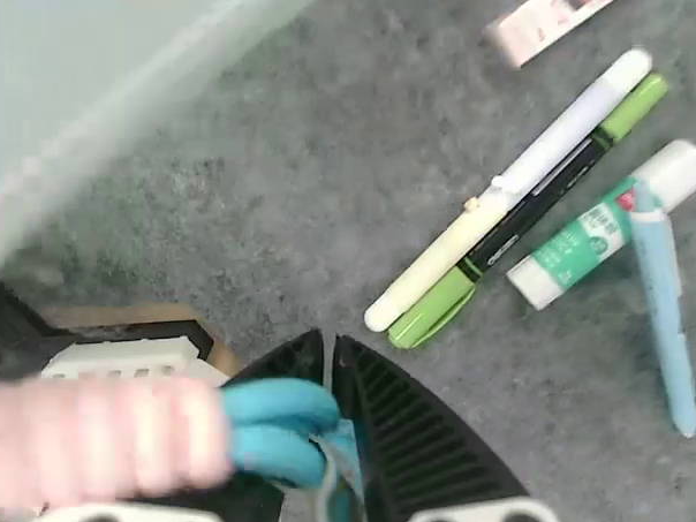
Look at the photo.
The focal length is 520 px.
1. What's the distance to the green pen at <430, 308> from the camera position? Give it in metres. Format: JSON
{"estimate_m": 0.209}
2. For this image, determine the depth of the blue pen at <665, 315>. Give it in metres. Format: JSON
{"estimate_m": 0.202}
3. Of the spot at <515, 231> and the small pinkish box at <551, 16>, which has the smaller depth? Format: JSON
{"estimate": "small pinkish box at <551, 16>"}
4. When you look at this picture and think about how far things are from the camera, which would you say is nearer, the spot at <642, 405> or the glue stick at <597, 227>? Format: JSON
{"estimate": "glue stick at <597, 227>"}
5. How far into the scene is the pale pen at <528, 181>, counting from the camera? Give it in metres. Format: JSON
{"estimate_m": 0.194}
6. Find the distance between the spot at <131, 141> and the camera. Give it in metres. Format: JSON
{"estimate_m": 0.192}
